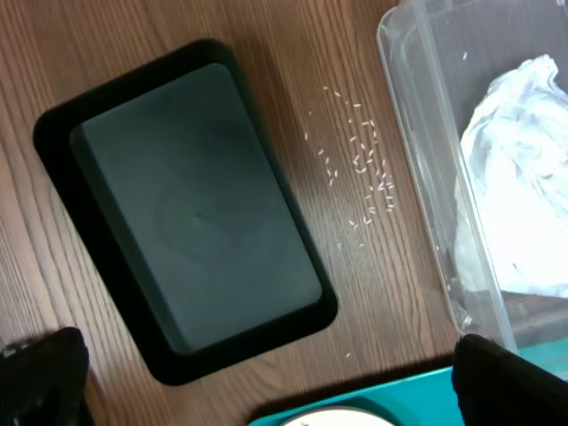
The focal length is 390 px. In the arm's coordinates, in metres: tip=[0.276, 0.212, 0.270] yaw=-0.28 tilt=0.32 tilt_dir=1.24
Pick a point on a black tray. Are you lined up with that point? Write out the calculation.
Black tray: at (154, 148)
Spot straight below the gripper: (266, 210)
Gap right in the image ≈ -0.107 m
Gap up in the image ≈ 0.058 m
Image right, in the arm's axes = (cos(yaw), sin(yaw)) = (cos(-0.28), sin(-0.28)) = (0.961, -0.276)
Image up, in the arm's axes = (-sin(yaw), cos(yaw)) = (0.276, 0.961)
Move = gap right · image right + gap up · image up = -0.107 · (0.961, -0.276) + 0.058 · (0.276, 0.961) = (-0.087, 0.085) m
Target = tip + move = (0.276, 0.212) + (-0.087, 0.085) = (0.189, 0.297) m
Distance to move = √((-0.087)² + 0.085²) = 0.122 m
Lined up (within 0.02 m)? 0.122 ≥ 0.02, so no
